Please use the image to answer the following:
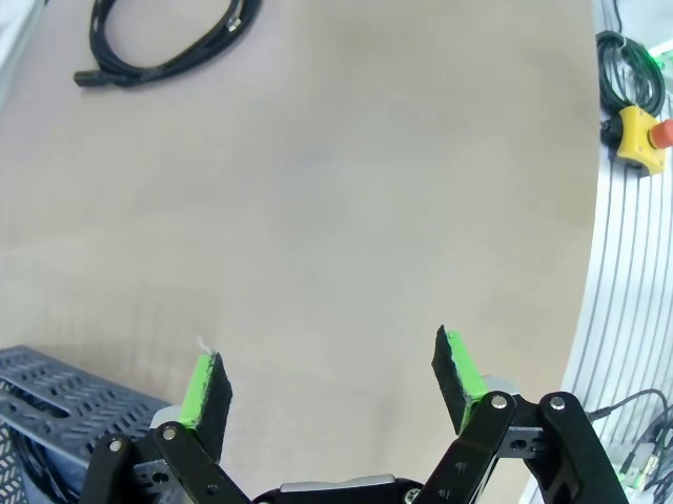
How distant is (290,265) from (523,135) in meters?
0.218

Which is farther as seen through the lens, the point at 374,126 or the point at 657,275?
the point at 657,275

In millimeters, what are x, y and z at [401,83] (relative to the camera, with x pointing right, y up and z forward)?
(50, 139, 280)

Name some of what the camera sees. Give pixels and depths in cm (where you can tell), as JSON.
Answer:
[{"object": "black cord", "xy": [39, 469]}, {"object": "yellow stop button", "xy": [639, 137], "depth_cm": 38.1}, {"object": "cable", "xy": [157, 43]}]

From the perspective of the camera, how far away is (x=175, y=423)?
9.2cm

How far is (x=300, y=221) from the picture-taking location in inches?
10.90

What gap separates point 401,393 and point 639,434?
0.508 meters

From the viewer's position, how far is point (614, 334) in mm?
436

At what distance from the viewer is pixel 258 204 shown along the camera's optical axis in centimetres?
27.6

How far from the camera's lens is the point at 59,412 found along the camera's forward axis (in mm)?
194

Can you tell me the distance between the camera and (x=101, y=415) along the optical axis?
211 millimetres

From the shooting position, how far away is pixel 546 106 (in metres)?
0.284

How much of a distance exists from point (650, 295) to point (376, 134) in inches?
19.51

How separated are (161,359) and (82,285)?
9.5 cm

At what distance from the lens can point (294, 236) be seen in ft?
0.908

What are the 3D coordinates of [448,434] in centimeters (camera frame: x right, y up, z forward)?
(9.0, -14.4, 27.9)
